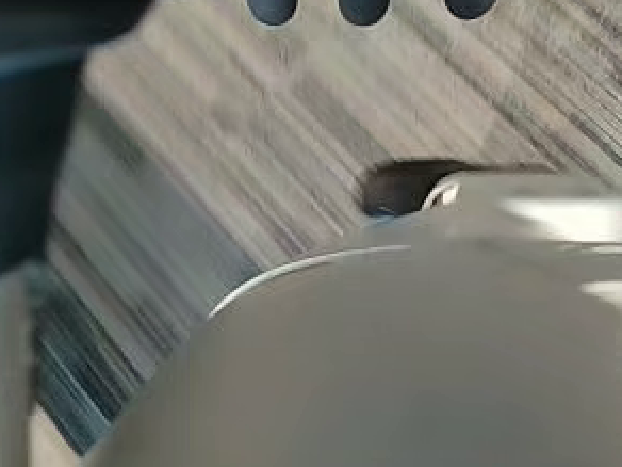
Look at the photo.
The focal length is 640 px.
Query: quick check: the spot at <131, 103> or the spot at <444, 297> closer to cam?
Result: spot at <444, 297>
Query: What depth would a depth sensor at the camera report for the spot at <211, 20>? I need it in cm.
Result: 66.2
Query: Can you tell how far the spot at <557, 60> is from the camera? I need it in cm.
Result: 56.3
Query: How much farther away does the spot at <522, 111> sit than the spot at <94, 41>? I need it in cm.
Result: 51.4
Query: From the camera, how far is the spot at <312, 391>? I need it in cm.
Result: 11.0
